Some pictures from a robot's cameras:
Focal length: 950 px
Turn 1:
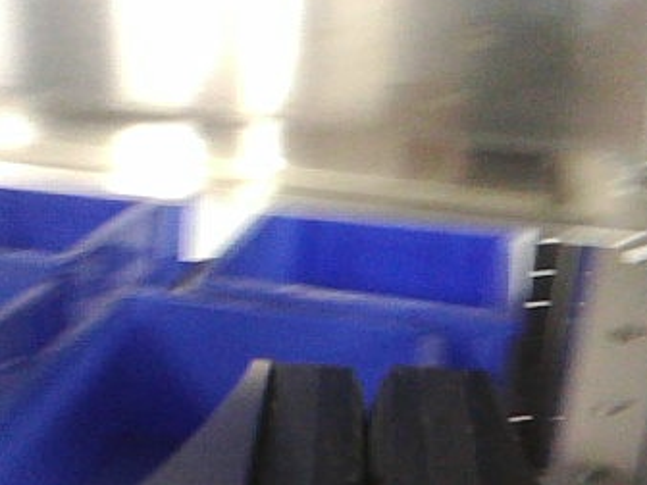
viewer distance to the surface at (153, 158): 350 millimetres
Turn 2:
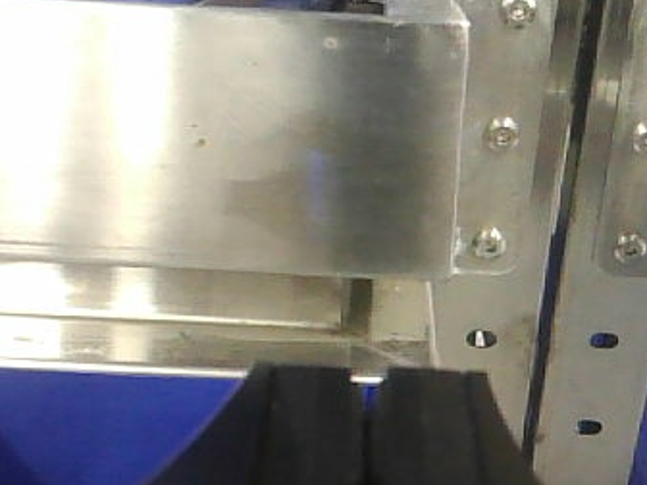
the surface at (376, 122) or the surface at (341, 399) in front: the surface at (341, 399)
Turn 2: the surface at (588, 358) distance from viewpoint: 421 millimetres
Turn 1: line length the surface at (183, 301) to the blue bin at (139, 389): 120 millimetres
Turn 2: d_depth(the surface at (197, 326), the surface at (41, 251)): 41 millimetres
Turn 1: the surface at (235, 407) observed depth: 103 millimetres
